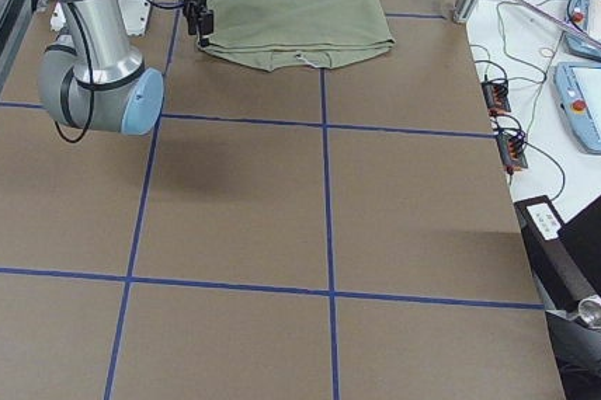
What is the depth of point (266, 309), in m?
0.987
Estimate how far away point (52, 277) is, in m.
1.022
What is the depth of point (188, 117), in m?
1.251
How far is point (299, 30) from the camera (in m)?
1.414
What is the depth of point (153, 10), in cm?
145.3
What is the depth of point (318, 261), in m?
1.041
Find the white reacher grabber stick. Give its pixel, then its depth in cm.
(553, 18), 157.7 cm
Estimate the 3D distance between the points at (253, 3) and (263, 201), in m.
0.619
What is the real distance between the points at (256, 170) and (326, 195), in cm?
16.4
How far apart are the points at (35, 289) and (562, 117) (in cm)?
136.1
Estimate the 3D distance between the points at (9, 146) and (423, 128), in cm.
97.3
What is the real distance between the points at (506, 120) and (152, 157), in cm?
93.2
